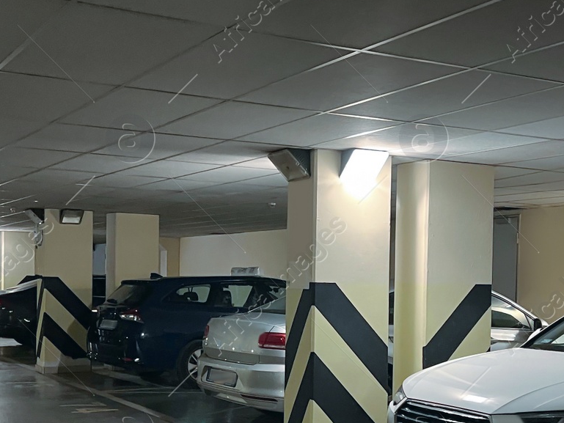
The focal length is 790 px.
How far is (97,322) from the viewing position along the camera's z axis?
1047cm

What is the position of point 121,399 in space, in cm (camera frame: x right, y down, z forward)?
(-193, 227, 936)

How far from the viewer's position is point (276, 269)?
761 inches

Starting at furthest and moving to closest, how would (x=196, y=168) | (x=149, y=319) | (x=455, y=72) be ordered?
(x=149, y=319) > (x=196, y=168) > (x=455, y=72)

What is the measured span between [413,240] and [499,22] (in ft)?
12.3

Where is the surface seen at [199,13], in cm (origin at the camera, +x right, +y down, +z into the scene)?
(-34, -80, 332)

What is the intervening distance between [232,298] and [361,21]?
719 cm

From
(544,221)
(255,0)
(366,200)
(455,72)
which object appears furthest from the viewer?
(544,221)

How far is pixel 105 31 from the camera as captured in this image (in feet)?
11.7

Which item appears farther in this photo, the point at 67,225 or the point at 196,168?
the point at 67,225

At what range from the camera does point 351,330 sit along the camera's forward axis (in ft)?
21.4

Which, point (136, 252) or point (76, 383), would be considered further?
point (136, 252)

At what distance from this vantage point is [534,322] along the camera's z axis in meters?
9.40

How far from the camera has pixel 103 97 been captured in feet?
15.9

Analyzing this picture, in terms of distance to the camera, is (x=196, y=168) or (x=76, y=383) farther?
(x=76, y=383)

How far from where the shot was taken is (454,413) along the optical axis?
454 centimetres

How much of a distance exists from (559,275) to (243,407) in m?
5.64

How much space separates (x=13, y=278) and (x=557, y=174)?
14.4 meters

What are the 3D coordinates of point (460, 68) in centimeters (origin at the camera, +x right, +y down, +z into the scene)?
(90, -71, 408)

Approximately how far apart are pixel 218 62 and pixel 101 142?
269 centimetres

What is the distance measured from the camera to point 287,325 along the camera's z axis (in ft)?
22.2

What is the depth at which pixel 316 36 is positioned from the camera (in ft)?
11.8

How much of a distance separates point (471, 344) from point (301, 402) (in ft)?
5.77
